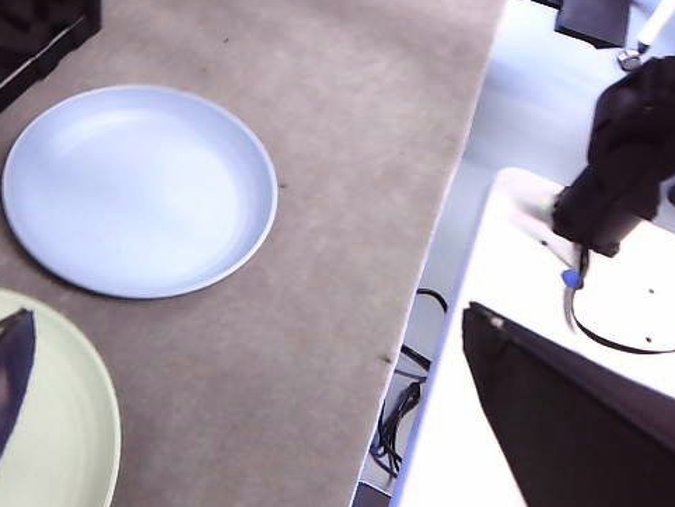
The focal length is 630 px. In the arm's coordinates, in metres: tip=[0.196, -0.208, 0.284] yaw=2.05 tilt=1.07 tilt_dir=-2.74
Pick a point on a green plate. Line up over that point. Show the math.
Green plate: pixel (66, 422)
Going straight down, the gripper lands: below the picture
Gap right in the picture ≈ -0.072 m
Gap up in the picture ≈ 0.079 m
Picture right, in the arm's axes = (cos(yaw), sin(yaw)) = (cos(2.05), sin(2.05)) = (-0.461, 0.887)
Picture up, in the arm's axes = (-sin(yaw), cos(yaw)) = (-0.887, -0.461)
Move = gap right * picture right + gap up * picture up = -0.072 * (-0.461, 0.887) + 0.079 * (-0.887, -0.461) = (-0.037, -0.100) m
Target = tip + move = (0.196, -0.208) + (-0.037, -0.100) = (0.159, -0.308) m
Distance to move = sqrt((-0.037)^2 + (-0.100)^2) = 0.107 m
Lined up to begin with (within 0.02 m)? 0.107 >= 0.02, so no
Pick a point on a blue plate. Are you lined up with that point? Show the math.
Blue plate: pixel (139, 188)
Going straight down, the gripper lands: below the picture
Gap right in the picture ≈ -0.051 m
Gap up in the picture ≈ 0.264 m
Picture right, in the arm's axes = (cos(yaw), sin(yaw)) = (cos(2.05), sin(2.05)) = (-0.461, 0.887)
Picture up, in the arm's axes = (-sin(yaw), cos(yaw)) = (-0.887, -0.461)
Move = gap right * picture right + gap up * picture up = -0.051 * (-0.461, 0.887) + 0.264 * (-0.887, -0.461) = (-0.211, -0.167) m
Target = tip + move = (0.196, -0.208) + (-0.211, -0.167) = (-0.015, -0.375) m
Distance to move = sqrt((-0.211)^2 + (-0.167)^2) = 0.269 m
Lined up (within 0.02 m)? 0.269 >= 0.02, so no
